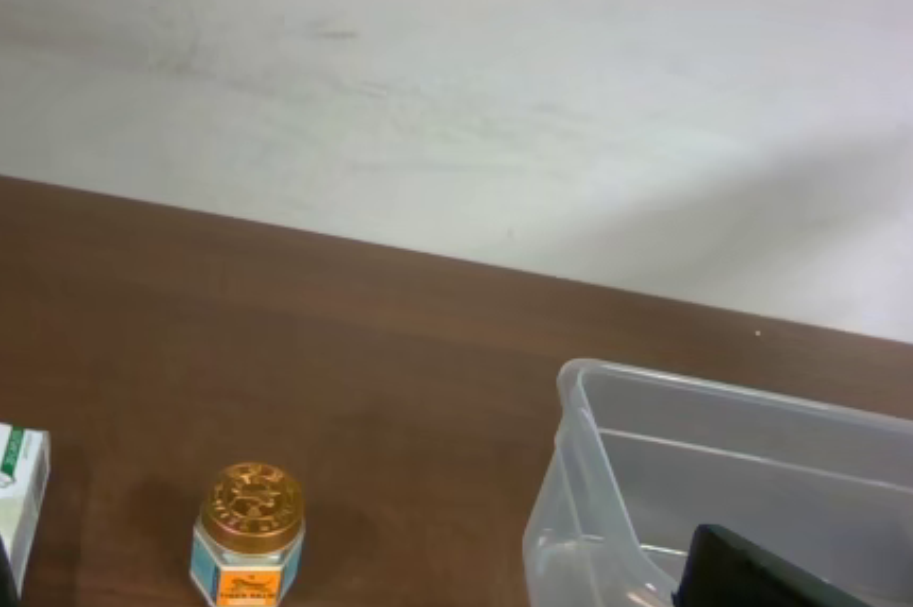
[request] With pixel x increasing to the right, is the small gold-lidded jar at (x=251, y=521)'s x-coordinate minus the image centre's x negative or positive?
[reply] Negative
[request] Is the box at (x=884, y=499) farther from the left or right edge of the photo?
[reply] Left
